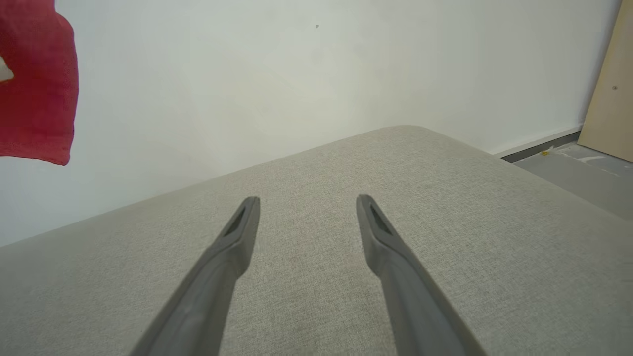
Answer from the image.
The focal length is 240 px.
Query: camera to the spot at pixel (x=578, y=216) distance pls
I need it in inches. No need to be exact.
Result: 8
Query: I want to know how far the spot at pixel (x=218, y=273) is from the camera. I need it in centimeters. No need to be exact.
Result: 7
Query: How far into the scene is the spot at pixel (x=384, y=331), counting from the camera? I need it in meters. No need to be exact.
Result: 0.17
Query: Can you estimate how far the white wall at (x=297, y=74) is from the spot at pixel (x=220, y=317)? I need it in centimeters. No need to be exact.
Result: 57
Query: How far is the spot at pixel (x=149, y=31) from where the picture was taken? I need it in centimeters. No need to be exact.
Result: 47
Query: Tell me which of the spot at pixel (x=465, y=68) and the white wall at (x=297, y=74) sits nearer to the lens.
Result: white wall at (x=297, y=74)
